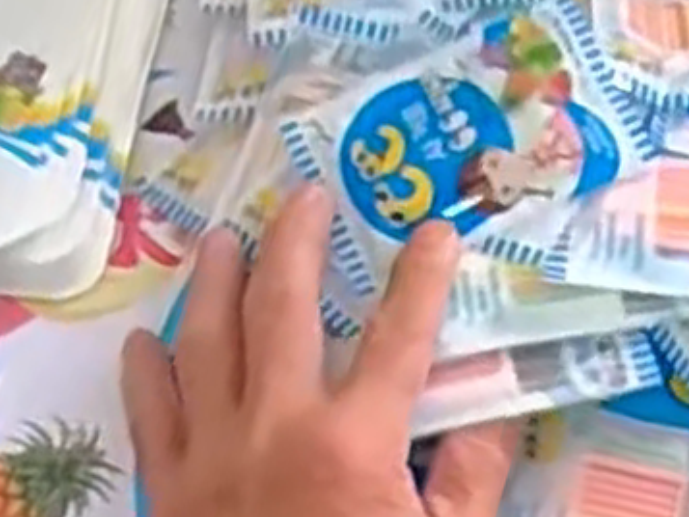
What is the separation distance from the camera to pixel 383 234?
0.435 m

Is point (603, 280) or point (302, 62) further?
point (302, 62)

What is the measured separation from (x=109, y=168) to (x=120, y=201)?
14 mm

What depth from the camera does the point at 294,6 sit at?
490 mm

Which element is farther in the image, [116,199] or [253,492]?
[116,199]

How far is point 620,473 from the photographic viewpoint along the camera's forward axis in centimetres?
42.3

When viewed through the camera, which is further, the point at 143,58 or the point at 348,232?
the point at 143,58

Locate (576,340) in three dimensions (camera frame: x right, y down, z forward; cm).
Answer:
(6.9, 2.4, 41.0)

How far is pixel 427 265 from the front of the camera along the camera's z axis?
0.415 metres

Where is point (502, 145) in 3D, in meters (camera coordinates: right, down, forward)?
(0.049, -0.035, 0.431)

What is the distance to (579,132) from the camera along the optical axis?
17.00 inches

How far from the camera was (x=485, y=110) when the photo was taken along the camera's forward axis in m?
0.438

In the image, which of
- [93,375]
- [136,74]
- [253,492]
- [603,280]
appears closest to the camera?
[253,492]

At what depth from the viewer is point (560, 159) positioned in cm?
43.0

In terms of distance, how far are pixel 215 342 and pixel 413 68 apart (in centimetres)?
11.4

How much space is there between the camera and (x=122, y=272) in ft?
1.543

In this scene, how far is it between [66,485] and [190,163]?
0.397 feet

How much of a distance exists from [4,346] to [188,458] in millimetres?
91

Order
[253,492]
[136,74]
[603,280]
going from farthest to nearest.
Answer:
[136,74], [603,280], [253,492]

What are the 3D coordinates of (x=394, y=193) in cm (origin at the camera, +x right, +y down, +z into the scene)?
(1.6, -2.0, 43.6)

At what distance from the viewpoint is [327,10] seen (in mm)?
488

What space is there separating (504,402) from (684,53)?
150 mm

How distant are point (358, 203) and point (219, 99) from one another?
0.274 feet
